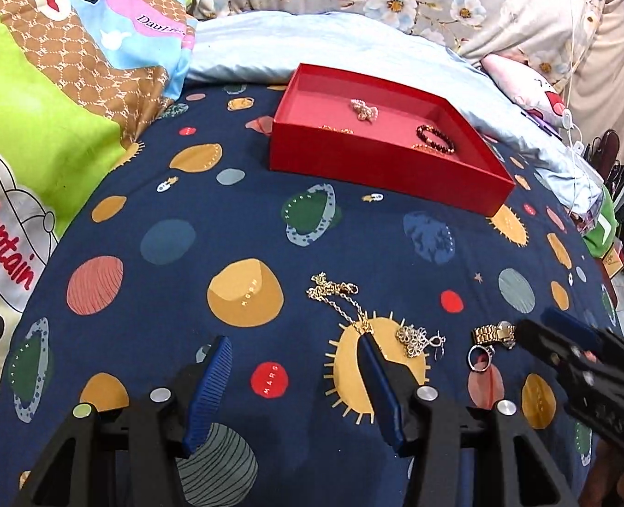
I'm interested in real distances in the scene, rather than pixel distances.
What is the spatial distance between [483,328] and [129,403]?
0.757ft

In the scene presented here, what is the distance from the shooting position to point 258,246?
191mm

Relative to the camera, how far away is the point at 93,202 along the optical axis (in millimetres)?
196

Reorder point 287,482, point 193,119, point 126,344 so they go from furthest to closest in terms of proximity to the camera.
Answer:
point 193,119 > point 126,344 > point 287,482

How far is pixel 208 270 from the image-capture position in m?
0.172

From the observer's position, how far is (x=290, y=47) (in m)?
0.461

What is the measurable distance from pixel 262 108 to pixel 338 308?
287 millimetres

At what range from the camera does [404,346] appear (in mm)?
163

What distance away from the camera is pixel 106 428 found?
55mm

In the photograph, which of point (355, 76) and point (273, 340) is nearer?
point (273, 340)

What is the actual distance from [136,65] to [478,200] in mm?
466

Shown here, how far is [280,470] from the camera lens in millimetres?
107

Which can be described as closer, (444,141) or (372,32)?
(444,141)

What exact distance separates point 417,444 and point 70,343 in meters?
0.187

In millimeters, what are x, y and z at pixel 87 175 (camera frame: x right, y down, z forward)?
(-209, -77, 199)

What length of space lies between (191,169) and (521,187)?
0.448 m

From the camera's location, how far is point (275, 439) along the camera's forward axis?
118 mm

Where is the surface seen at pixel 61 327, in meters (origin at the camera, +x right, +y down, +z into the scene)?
(-0.161, 0.046, 0.124)

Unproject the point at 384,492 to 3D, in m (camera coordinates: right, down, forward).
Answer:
(0.041, 0.123, 0.105)

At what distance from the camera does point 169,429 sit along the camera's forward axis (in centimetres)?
6.0

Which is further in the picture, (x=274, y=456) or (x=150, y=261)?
(x=150, y=261)

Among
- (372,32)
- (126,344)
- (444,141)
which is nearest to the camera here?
(126,344)

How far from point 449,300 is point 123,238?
245 mm
